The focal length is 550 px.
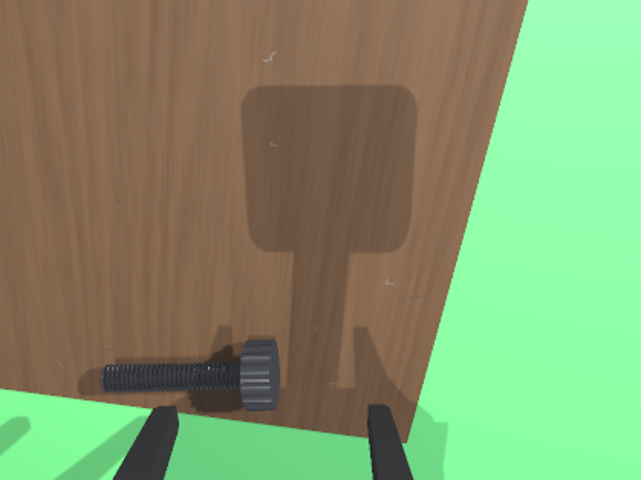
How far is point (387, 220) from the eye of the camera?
0.17m

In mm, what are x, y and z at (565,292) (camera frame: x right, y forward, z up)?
(82, 183, -18)

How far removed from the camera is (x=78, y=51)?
0.526 ft

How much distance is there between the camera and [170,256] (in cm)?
18.3

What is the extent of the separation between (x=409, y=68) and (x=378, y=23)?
0.047ft

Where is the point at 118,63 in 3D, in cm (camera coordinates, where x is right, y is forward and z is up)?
(-5.7, 16.1, 4.9)

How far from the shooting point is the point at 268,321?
0.626 ft

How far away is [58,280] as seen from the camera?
188mm

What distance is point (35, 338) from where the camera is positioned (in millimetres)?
198

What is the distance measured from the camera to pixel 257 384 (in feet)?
0.57

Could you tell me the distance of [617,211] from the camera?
0.564 feet
